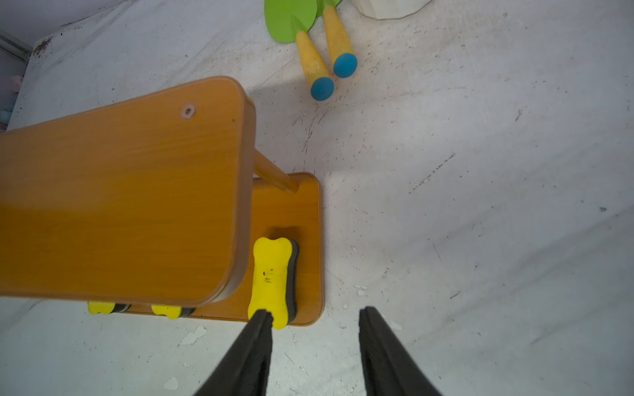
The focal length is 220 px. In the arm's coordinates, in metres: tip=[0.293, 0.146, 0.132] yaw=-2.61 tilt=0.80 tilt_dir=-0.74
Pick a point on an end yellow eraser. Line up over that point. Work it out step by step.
End yellow eraser: pixel (273, 278)
Where the gripper would land: (351, 292)
Error right in the image: about -0.064 m
Error up in the image: about 0.011 m
Image right, in the arm's axes = (cos(yaw), sin(yaw)) = (cos(-2.61), sin(-2.61)) = (-0.862, -0.507)
Image up, in the arm's axes = (-sin(yaw), cos(yaw)) = (0.507, -0.862)
Move = error right * image right + error up * image up = -0.064 * (-0.862, -0.507) + 0.011 * (0.507, -0.862) = (0.061, 0.023) m
New position = tip + move = (0.293, 0.146) + (0.061, 0.023) = (0.354, 0.169) m
Distance to move = sqrt(0.061^2 + 0.023^2) = 0.065 m
Lined up already (within 0.02 m)? 0.065 >= 0.02, so no
